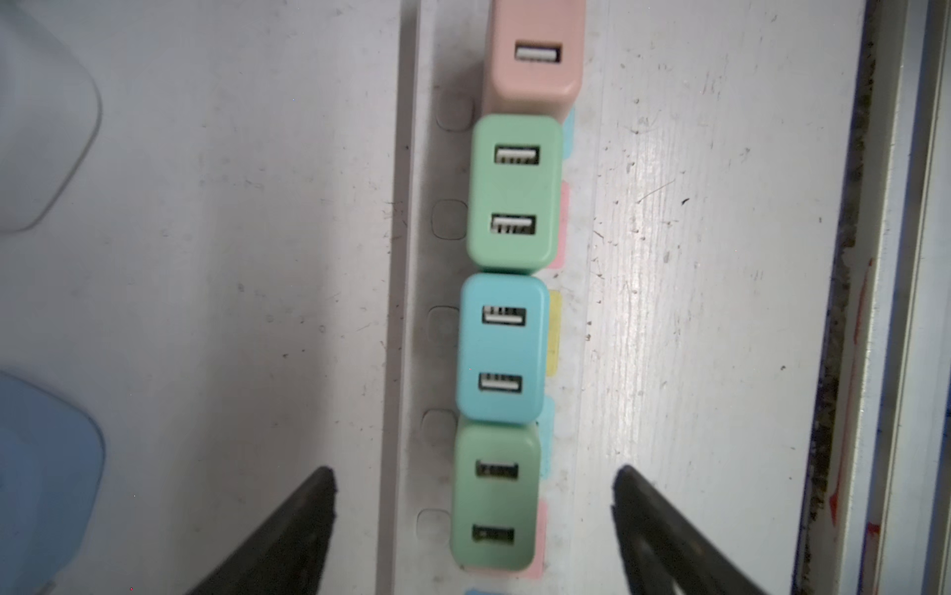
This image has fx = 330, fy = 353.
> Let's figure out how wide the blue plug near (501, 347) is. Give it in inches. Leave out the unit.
1.0
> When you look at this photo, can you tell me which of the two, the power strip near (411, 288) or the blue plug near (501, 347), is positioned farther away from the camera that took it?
power strip
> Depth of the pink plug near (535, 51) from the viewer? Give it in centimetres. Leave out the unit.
9.2
